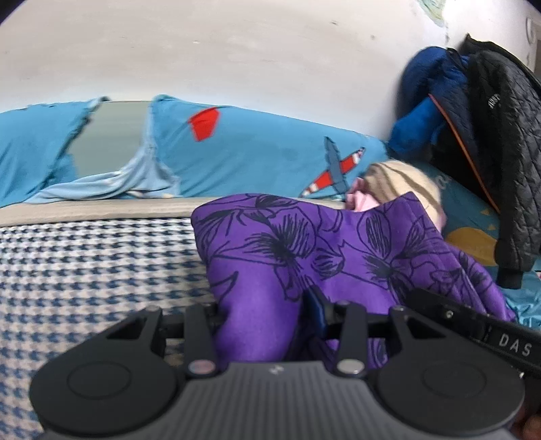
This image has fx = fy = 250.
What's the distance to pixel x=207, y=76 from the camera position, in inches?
16.0 in
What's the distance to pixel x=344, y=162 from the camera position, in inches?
21.8 in
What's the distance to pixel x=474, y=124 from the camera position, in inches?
15.8 in
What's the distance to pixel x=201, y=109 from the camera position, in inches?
15.1 in
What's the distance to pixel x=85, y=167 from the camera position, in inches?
12.1 in
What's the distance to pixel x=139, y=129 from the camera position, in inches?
13.2 in
